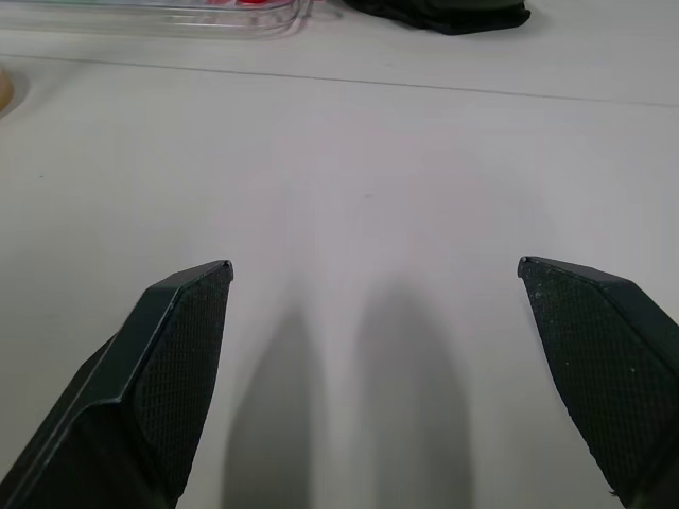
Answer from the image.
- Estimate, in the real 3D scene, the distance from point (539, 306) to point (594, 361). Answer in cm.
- Approx. 2.2 centimeters
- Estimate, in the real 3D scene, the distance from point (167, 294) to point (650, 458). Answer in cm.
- Approx. 7.9 centimeters
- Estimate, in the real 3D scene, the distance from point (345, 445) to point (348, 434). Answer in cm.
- Approx. 0.3 centimeters
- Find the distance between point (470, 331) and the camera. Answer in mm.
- Approx. 129 millimeters
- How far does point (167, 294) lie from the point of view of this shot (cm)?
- Approx. 7.2 centimeters
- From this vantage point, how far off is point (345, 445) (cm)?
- Approx. 10.6 centimeters
